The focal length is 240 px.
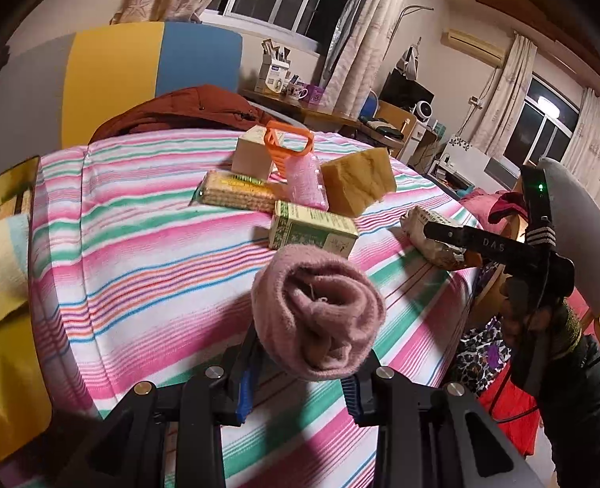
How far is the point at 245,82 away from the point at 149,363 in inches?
59.05

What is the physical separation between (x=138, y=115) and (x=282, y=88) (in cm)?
108.7

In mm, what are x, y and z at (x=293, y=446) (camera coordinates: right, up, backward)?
(-3, -99, -89)

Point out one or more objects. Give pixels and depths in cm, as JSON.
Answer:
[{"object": "striped cloth", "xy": [146, 262], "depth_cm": 14.7}, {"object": "rolled pink sock", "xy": [317, 313], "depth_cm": 6.8}]

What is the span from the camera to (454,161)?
90.93 inches

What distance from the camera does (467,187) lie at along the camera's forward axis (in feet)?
7.073

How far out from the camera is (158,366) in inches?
3.93

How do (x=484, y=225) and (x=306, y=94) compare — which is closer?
(x=484, y=225)

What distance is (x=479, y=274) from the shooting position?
324 millimetres

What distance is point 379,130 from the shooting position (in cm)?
162.8

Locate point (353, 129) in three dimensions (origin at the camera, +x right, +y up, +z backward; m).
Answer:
(0.323, 0.693, -1.330)

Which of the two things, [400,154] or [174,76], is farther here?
[400,154]

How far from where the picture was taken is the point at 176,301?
0.134m

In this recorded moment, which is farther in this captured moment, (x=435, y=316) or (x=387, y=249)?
(x=387, y=249)

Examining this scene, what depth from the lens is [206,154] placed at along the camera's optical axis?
32.7 cm

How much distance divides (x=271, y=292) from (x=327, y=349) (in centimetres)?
2.4

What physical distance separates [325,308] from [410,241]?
265 millimetres

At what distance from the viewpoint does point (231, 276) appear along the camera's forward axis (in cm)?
16.5
